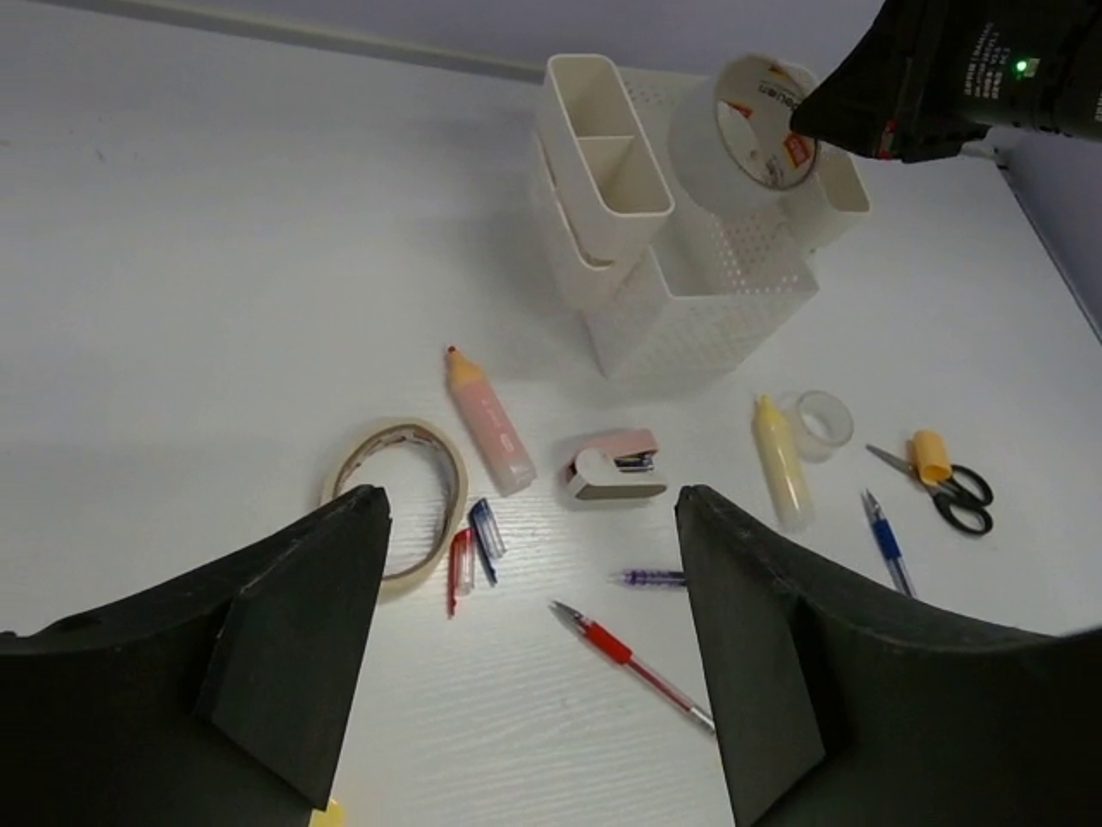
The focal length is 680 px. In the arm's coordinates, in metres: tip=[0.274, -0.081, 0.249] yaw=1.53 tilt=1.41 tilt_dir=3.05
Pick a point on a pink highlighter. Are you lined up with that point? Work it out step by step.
Pink highlighter: pixel (484, 414)
Spot straight below the gripper: (402, 668)
Offset right in the picture ≈ 0.034 m
Offset up in the picture ≈ 0.150 m
Picture right, in the arm's axes = (cos(yaw), sin(yaw)) = (cos(1.53), sin(1.53)) = (0.041, 0.999)
Picture up, in the arm's axes = (-sin(yaw), cos(yaw)) = (-0.999, 0.041)
Move = offset right × picture right + offset up × picture up = 0.034 × (0.041, 0.999) + 0.150 × (-0.999, 0.041) = (-0.148, 0.040) m
New position = tip + move = (0.274, -0.081) + (-0.148, 0.040) = (0.126, -0.041) m
Distance to move = √((-0.148)² + 0.040²) = 0.153 m
Lined up (within 0.02 m)? 0.153 ≥ 0.02, so no
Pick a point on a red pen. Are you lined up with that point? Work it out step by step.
Red pen: pixel (594, 633)
Spot straight below the gripper: (402, 668)
Offset right in the picture ≈ 0.106 m
Offset up in the picture ≈ 0.023 m
Picture right, in the arm's axes = (cos(yaw), sin(yaw)) = (cos(1.53), sin(1.53)) = (0.041, 0.999)
Picture up, in the arm's axes = (-sin(yaw), cos(yaw)) = (-0.999, 0.041)
Move = offset right × picture right + offset up × picture up = 0.106 × (0.041, 0.999) + 0.023 × (-0.999, 0.041) = (-0.019, 0.107) m
New position = tip + move = (0.274, -0.081) + (-0.019, 0.107) = (0.255, 0.026) m
Distance to move = √((-0.019)² + 0.107²) = 0.109 m
Lined up (within 0.02 m)? 0.109 ≥ 0.02, so no
